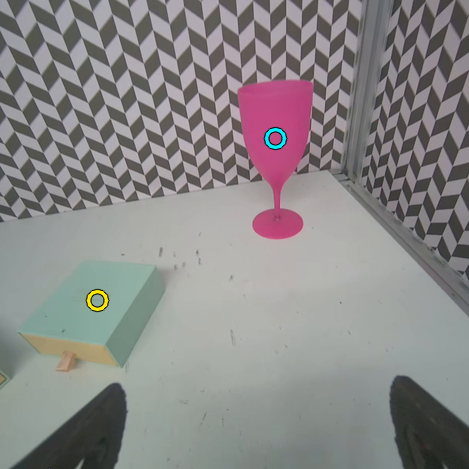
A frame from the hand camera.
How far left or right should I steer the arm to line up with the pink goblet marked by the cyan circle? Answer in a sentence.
The off-center distance of the pink goblet marked by the cyan circle from the gripper centerline is 4.5 centimetres right.
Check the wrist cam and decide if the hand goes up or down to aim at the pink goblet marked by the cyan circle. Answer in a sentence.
In image space, the end effector points at the pink goblet marked by the cyan circle after moving up.
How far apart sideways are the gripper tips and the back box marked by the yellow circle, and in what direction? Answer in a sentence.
Compared with the fingertips, the back box marked by the yellow circle sits off to the side by 14.1 centimetres left.
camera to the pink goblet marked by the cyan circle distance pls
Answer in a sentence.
From the lens, the pink goblet marked by the cyan circle is about 29.5 centimetres away.
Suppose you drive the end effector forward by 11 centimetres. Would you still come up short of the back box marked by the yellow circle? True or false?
true
